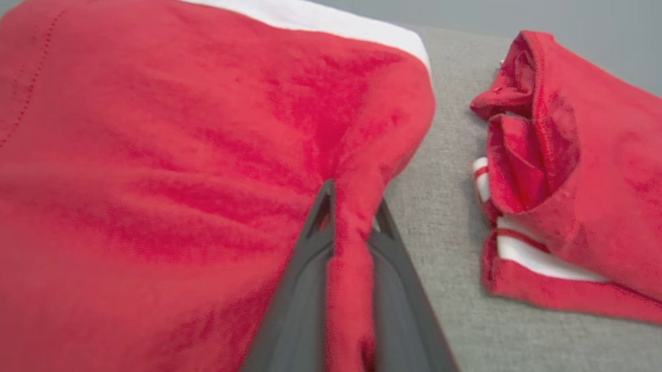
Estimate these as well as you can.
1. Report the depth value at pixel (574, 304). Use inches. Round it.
5 in
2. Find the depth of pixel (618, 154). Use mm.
136 mm
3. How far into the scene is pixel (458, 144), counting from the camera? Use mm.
177 mm
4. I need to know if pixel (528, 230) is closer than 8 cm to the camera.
no
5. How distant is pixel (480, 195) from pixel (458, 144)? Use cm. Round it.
4 cm
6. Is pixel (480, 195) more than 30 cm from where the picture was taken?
no
